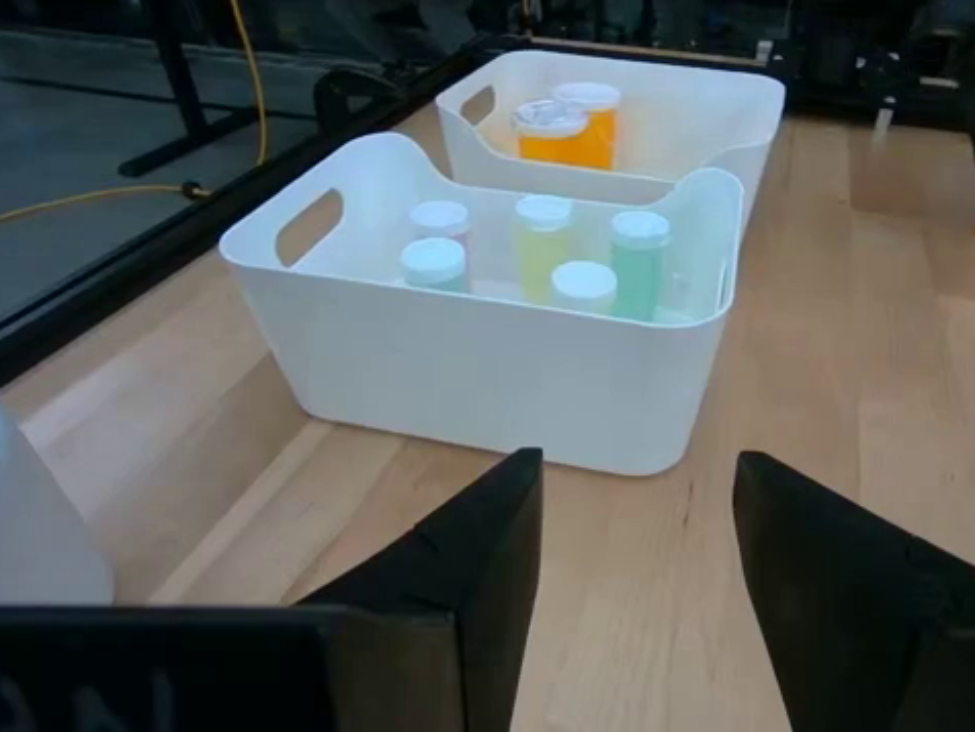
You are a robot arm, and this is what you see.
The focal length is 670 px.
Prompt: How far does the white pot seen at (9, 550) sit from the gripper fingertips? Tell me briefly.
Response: I'd put it at 17.4 centimetres.

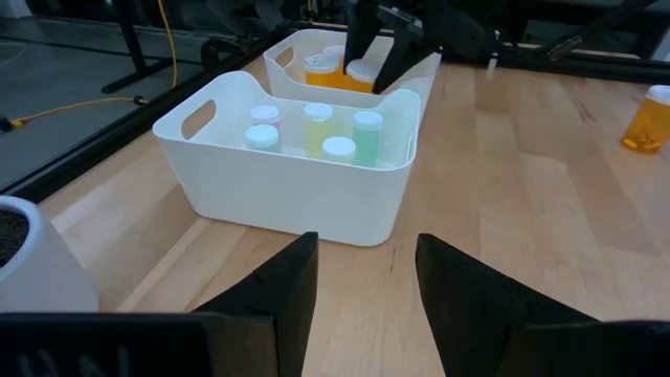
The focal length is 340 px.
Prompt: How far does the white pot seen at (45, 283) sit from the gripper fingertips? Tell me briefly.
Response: I'd put it at 17.5 centimetres.

